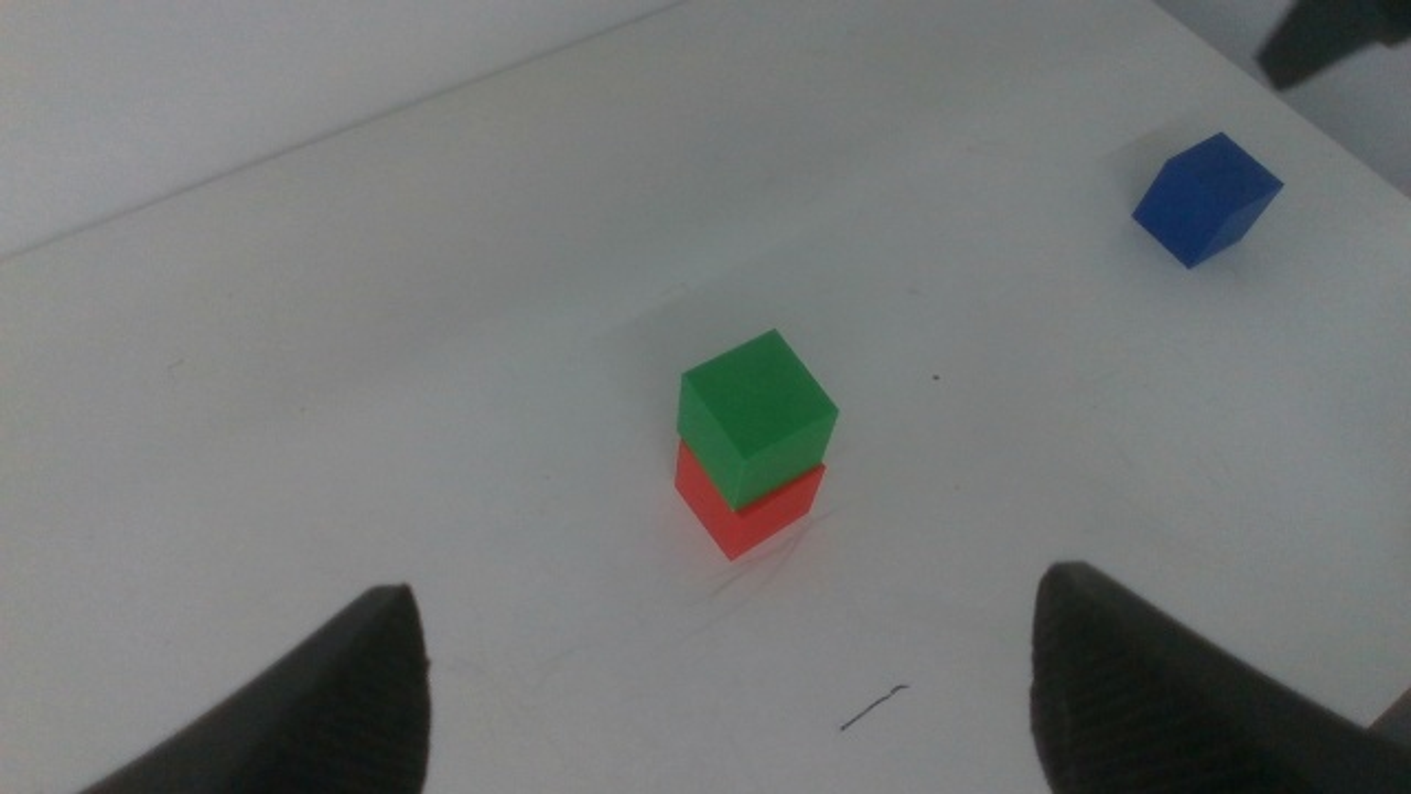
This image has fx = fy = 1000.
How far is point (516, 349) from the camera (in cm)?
56.6
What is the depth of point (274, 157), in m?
0.64
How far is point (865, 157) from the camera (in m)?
0.66
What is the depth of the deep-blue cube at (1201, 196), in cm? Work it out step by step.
Actual span: about 6.5 cm
Edges: (1164, 164), (1244, 233)
Apparent span = sqrt((1244 - 1164)^2 + (233 - 164)^2) = 106 px
Depth = focal length * actual span / apparent span = 1000 * 6.5 / 106 = 61.3 cm
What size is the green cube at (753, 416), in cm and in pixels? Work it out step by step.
Actual span: about 6.5 cm
Edges: (694, 456), (812, 378)
Apparent span = sqrt((812 - 694)^2 + (456 - 378)^2) = 141 px
